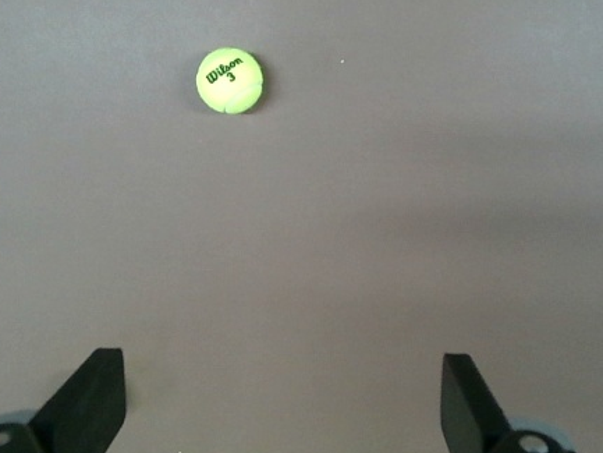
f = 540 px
The single tennis ball width? Answer in a sentence.
Answer: The single tennis ball has a width of 6.8 centimeters.
What's the depth of the single tennis ball in this frame? Answer in a sentence.
Answer: Seen from the camera, the single tennis ball lies at a depth of 54.6 centimeters.
